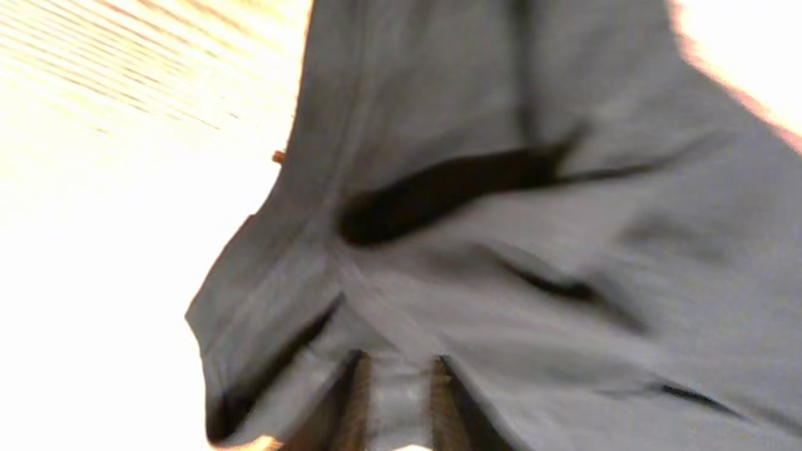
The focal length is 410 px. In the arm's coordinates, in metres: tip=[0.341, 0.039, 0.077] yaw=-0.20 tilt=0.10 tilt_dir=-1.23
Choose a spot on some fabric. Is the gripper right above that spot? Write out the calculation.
Fabric: at (528, 219)
Spot straight below the gripper: (391, 206)
Offset right in the picture ≈ 0.056 m
Offset up in the picture ≈ -0.007 m
Picture right, in the arm's axes = (cos(yaw), sin(yaw)) = (cos(-0.20), sin(-0.20)) = (0.980, -0.199)
Picture up, in the arm's axes = (-sin(yaw), cos(yaw)) = (0.199, 0.980)
Move = offset right × picture right + offset up × picture up = 0.056 × (0.980, -0.199) + (-0.007) × (0.199, 0.980) = (0.053, -0.018) m
New position = tip + move = (0.341, 0.039) + (0.053, -0.018) = (0.394, 0.021) m
Distance to move = √(0.053² + (-0.018)²) = 0.056 m
Lined up (within 0.02 m)? 0.056 ≥ 0.02, so no
